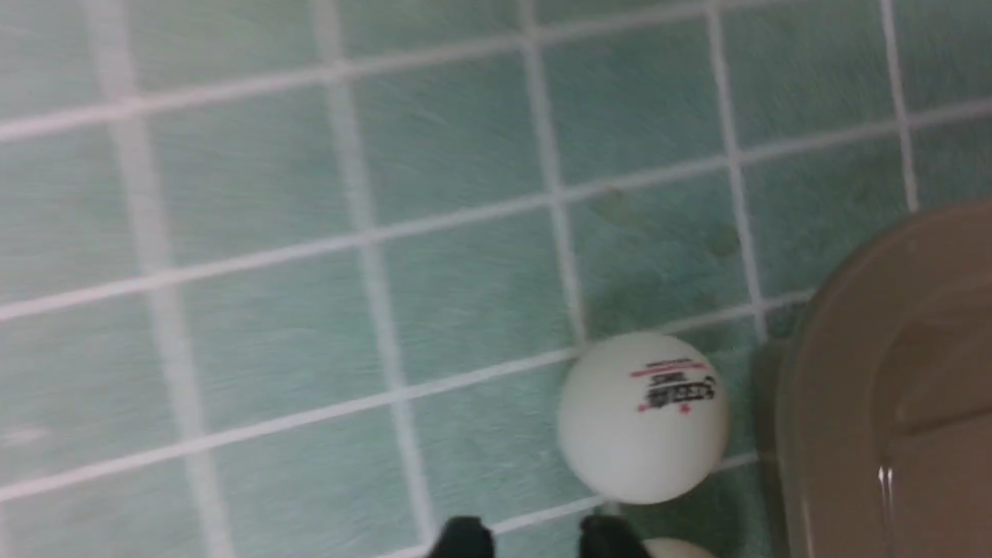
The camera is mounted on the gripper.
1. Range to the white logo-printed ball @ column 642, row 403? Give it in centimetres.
The camera is 20.7 cm from the white logo-printed ball @ column 642, row 403.
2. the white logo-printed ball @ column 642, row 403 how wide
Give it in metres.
0.040 m
